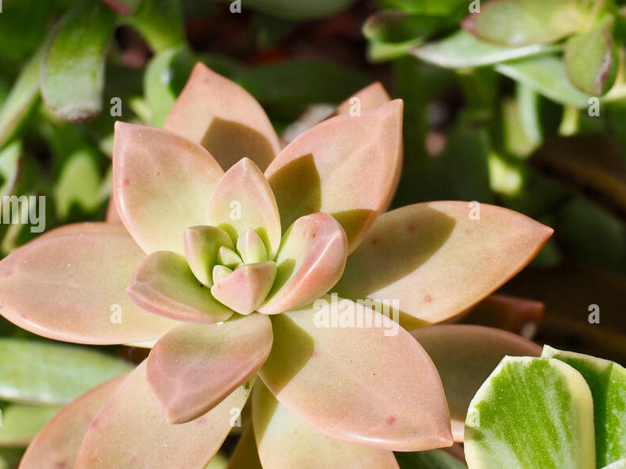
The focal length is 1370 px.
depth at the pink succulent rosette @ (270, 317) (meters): 0.221
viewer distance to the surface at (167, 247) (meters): 0.224
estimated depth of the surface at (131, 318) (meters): 0.220
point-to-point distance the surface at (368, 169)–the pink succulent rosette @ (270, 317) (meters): 0.028
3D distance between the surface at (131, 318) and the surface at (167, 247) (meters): 0.014
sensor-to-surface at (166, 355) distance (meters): 0.206
